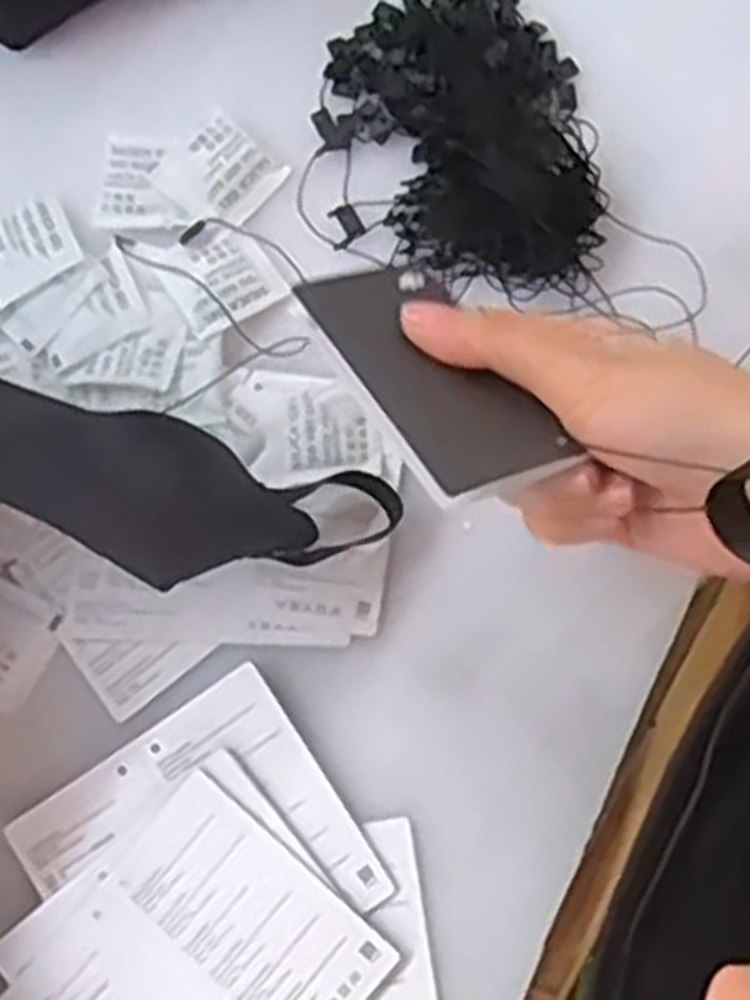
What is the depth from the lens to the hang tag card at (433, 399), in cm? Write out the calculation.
Opposite edges: (336, 275), (521, 488)
True span parallel to the image plane ≈ 8.0 cm
Span in the image = √((521 - 336)² + (488 - 275)²) = 282 px
Focal length ≈ 1170 px
Distance from the camera = focal length × true span / span in the image = 1170 × 8.0 / 282 = 33.2 cm
